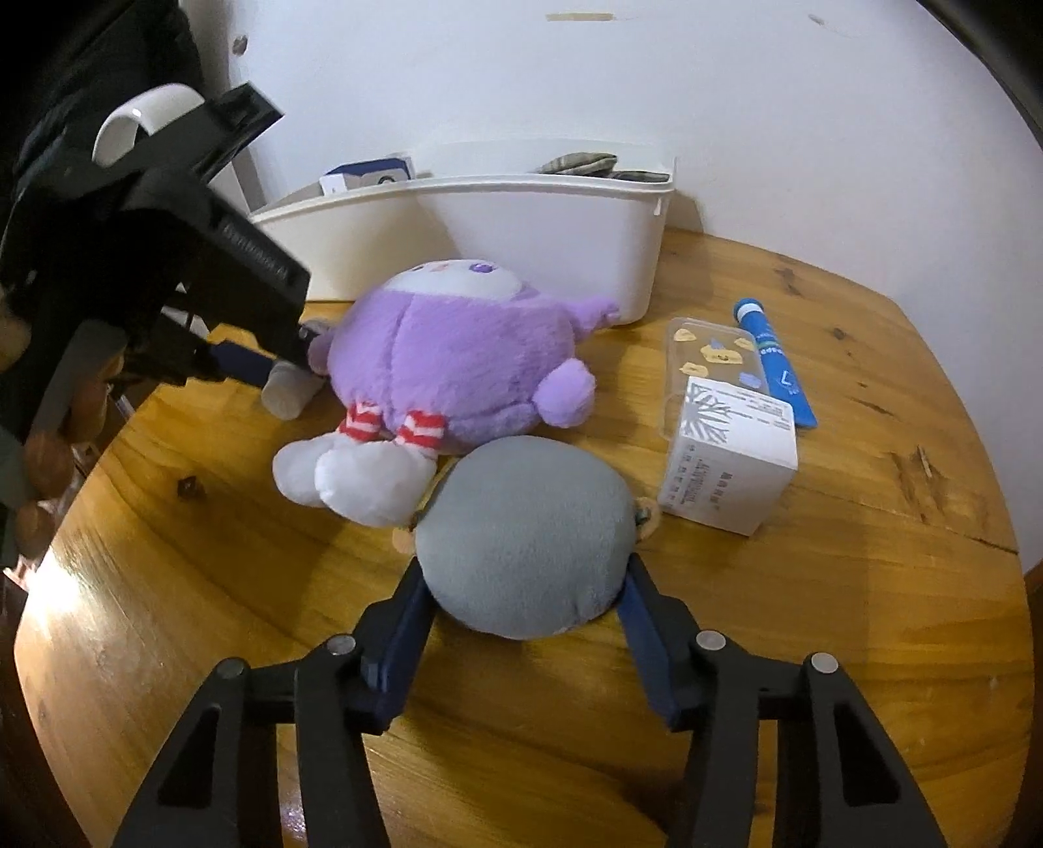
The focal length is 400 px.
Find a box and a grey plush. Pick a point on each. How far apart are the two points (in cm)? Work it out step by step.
Box: pixel (733, 451), depth ≈ 10.6 cm
Grey plush: pixel (527, 534), depth ≈ 9.9 cm
Difference in the image plane ≈ 6.4 cm
Depth difference = 10.6 - 9.9 = 0.7 cm
Total distance = √(difference in the image plane² + depth difference²) = √(6.4² + 0.7²) = 6.4 cm
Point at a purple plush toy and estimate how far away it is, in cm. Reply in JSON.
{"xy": [454, 357], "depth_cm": 11.9}
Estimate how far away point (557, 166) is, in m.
0.188
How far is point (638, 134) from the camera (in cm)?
29.8
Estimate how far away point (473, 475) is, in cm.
11.1
